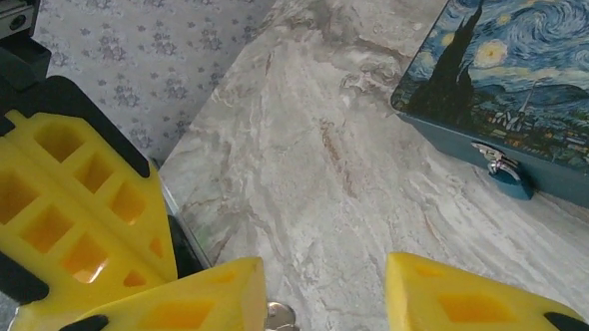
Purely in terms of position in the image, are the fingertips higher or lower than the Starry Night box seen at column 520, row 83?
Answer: Lower.
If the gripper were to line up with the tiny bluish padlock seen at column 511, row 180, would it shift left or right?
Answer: Right.
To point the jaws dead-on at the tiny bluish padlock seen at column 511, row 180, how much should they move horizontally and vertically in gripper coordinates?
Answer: Right: 128 mm, down: 77 mm.
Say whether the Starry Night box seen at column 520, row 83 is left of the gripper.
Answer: No.
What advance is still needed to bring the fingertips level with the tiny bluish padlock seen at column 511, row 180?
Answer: 152 mm.
